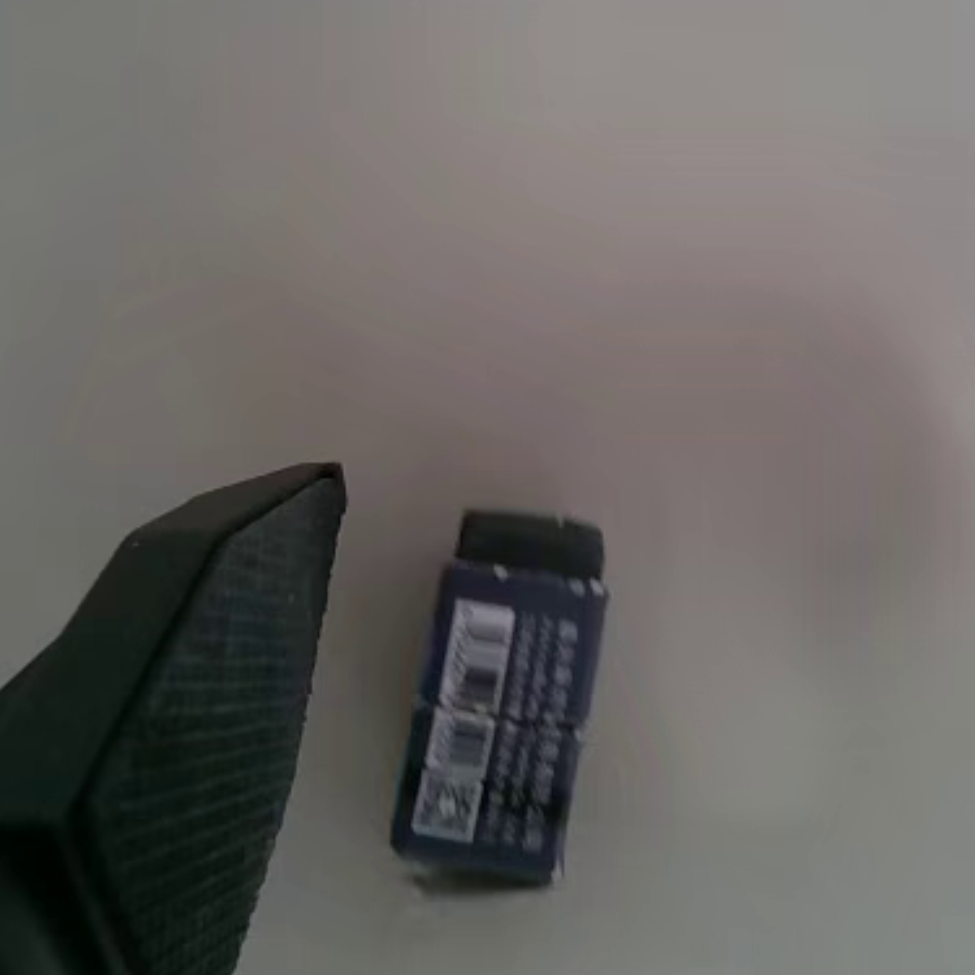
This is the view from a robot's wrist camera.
real length of the small dark blue labelled block:
33 millimetres
the small dark blue labelled block observed depth:
92 millimetres
the small dark blue labelled block width (real):
15 millimetres
